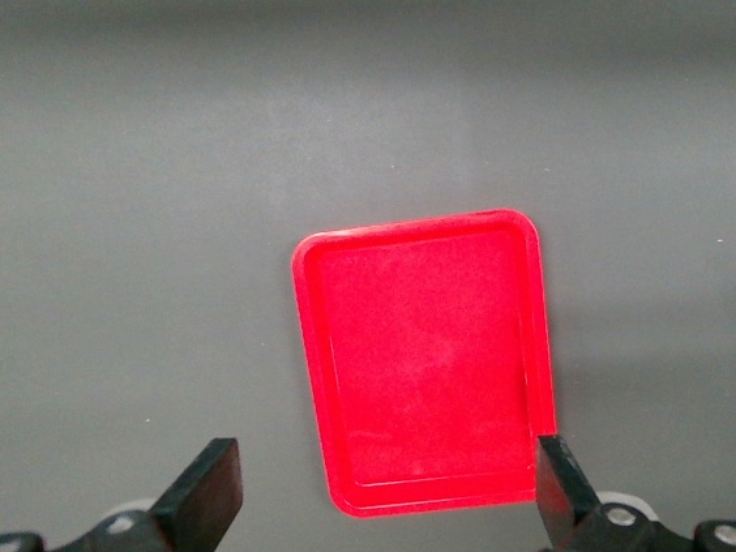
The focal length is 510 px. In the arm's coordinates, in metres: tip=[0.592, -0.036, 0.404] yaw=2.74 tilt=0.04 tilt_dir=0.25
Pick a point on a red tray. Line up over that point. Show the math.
Red tray: pixel (423, 359)
Going straight down, the gripper lands at: (423, 292)
Gap right in the image ≈ -0.002 m
Gap up in the image ≈ -0.079 m
Image right, in the arm's axes = (cos(yaw), sin(yaw)) = (cos(2.74), sin(2.74)) = (-0.920, 0.391)
Image up, in the arm's axes = (-sin(yaw), cos(yaw)) = (-0.391, -0.920)
Move = gap right × image right + gap up × image up = -0.002 × (-0.920, 0.391) + (-0.079) × (-0.391, -0.920) = (0.033, 0.072) m
Target = tip + move = (0.592, -0.036) + (0.033, 0.072) = (0.625, 0.036) m
Length of the move = √(0.033² + 0.072²) = 0.079 m
Lined up before the move (within 0.02 m)? 0.079 ≥ 0.02, so no
